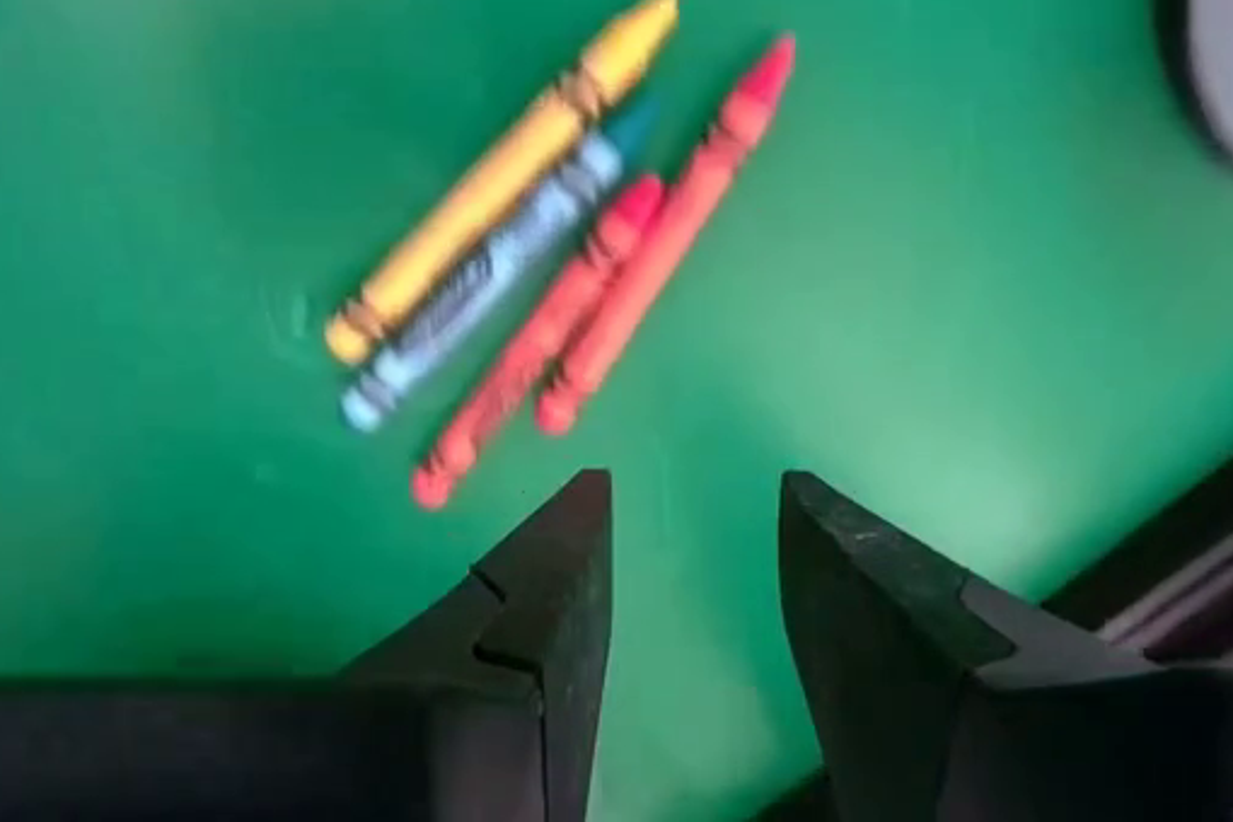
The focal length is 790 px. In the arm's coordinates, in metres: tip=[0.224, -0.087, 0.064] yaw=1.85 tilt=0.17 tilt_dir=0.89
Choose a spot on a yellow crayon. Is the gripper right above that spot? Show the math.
Yellow crayon: pixel (595, 85)
Going straight down, the gripper lands at: (651, 314)
Error right in the image ≈ -0.011 m
Error up in the image ≈ 0.047 m
Image right, in the arm's axes = (cos(yaw), sin(yaw)) = (cos(1.85), sin(1.85)) = (-0.276, 0.961)
Image up, in the arm's axes = (-sin(yaw), cos(yaw)) = (-0.961, -0.276)
Move = error right × image right + error up × image up = -0.011 × (-0.276, 0.961) + 0.047 × (-0.961, -0.276) = (-0.042, -0.024) m
Goal = tip + move = (0.224, -0.087) + (-0.042, -0.024) = (0.182, -0.111) m
Length of the move = √((-0.042)² + (-0.024)²) = 0.048 m
Lined up (within 0.02 m)? 0.048 ≥ 0.02, so no
